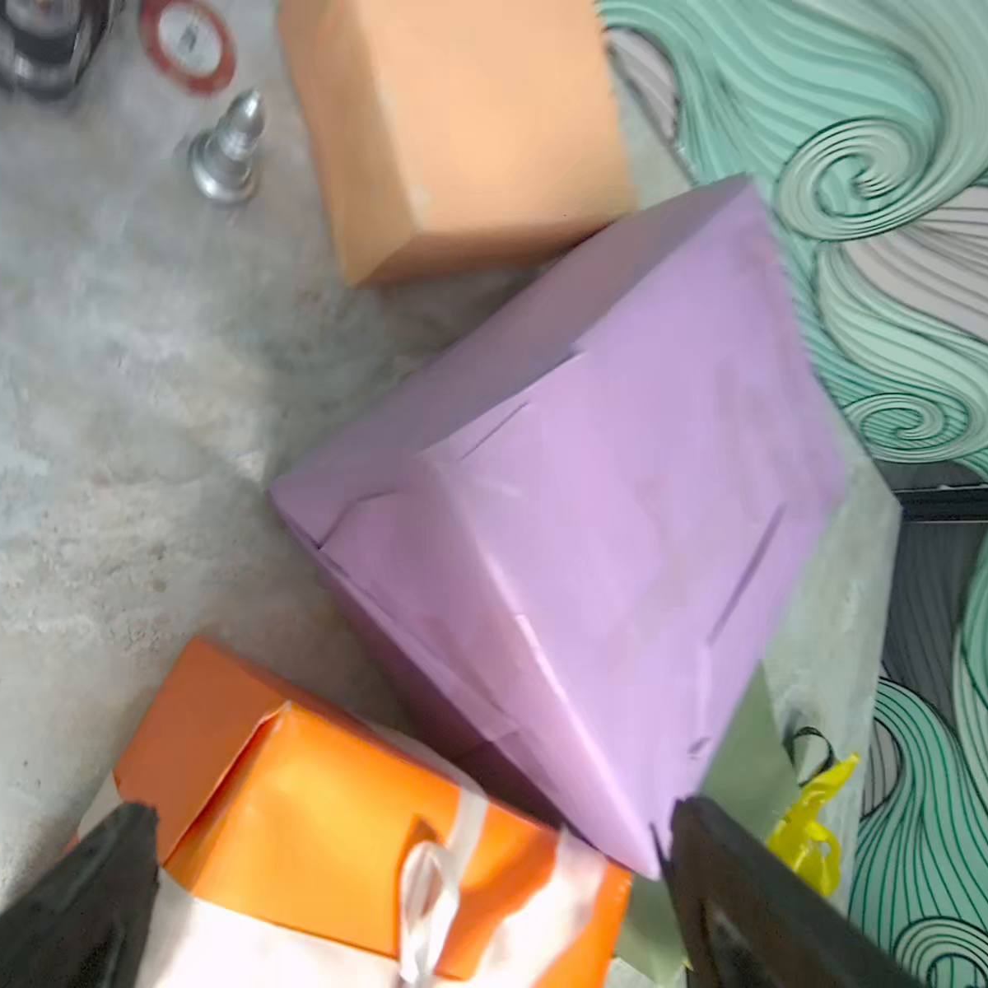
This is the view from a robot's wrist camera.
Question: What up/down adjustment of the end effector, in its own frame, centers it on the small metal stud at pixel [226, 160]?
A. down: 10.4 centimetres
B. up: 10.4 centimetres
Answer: B

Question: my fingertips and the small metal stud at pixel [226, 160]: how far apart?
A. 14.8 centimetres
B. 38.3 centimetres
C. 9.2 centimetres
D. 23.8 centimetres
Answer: D

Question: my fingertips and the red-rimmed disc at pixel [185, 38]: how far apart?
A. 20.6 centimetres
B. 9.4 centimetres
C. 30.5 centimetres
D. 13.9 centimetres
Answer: C

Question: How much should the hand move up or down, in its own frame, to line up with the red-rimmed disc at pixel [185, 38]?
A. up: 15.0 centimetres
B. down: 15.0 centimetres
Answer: A

